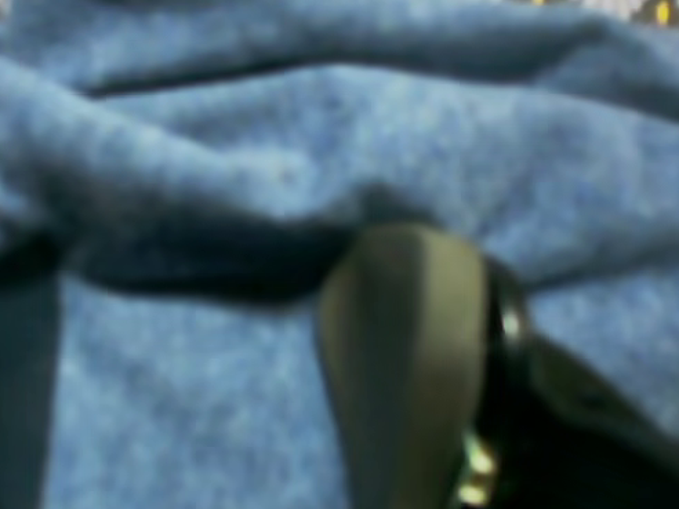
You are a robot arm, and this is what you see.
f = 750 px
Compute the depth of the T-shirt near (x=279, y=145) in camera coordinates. Approx. 117 millimeters.
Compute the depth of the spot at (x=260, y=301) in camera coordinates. Approx. 119 millimeters.
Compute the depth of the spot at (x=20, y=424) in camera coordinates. Approx. 92 millimeters.
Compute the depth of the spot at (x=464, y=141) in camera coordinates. Approx. 121 millimeters.
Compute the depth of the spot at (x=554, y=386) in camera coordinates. Approx. 86 millimeters.
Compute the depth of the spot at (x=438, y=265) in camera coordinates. Approx. 93 millimeters.
